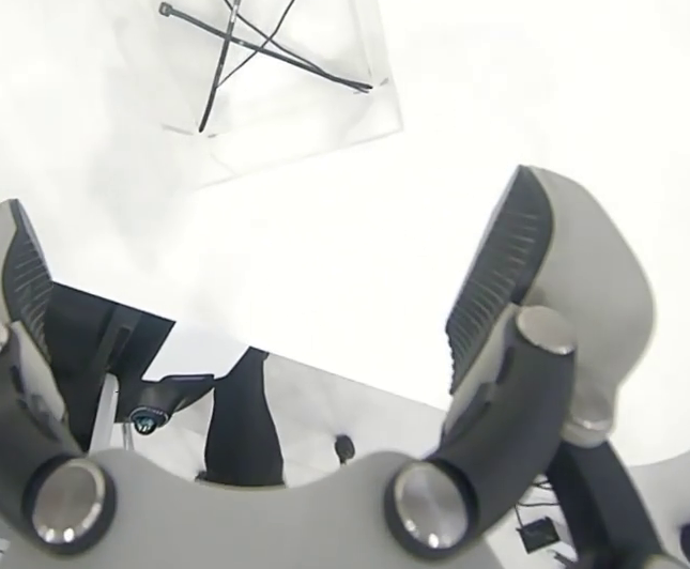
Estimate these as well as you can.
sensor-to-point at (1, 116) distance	19cm.
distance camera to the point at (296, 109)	21cm.
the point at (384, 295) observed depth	30cm.
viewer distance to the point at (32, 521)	6cm.
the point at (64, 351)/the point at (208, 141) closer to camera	The point at (208, 141).
